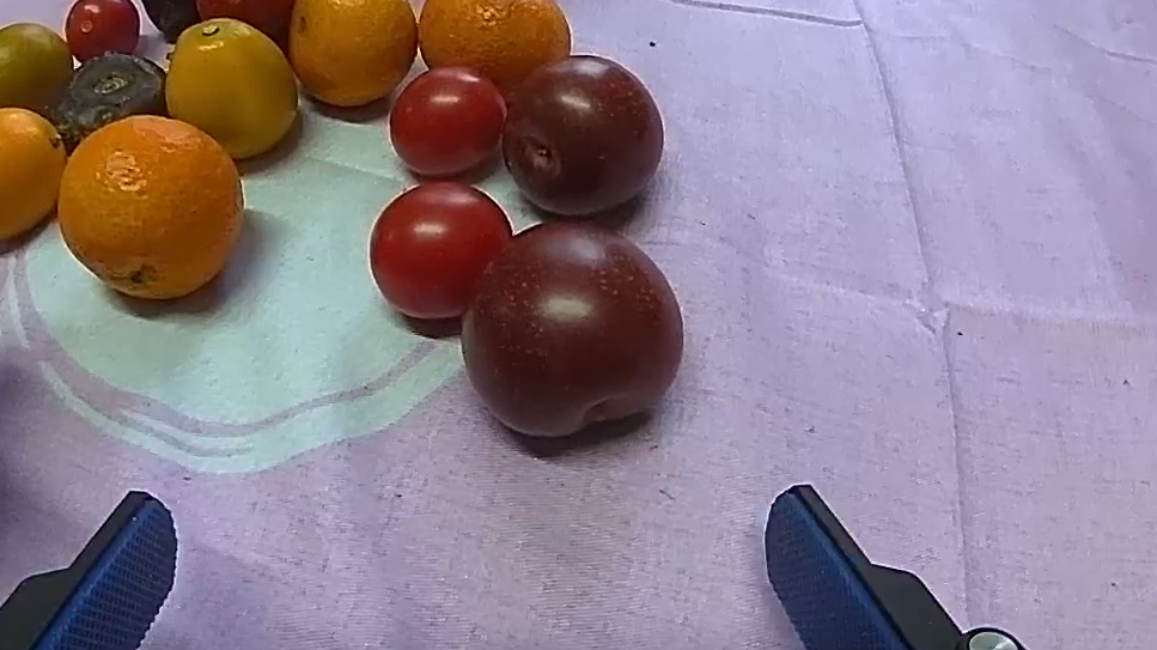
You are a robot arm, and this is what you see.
Estimate the fruit located at [573, 323]'s real width, not how big it looks in the image. In centimetres, please.

3.9

Work out how far the small orange located at [1, 172] is from the fruit located at [573, 323]. In centimetres, please.

15.6

Need the closer of the small orange located at [1, 172] and the fruit located at [573, 323] to the camera.

fruit

Say the depth of the tomato located at [433, 243]. In centimetres, please.

15.0

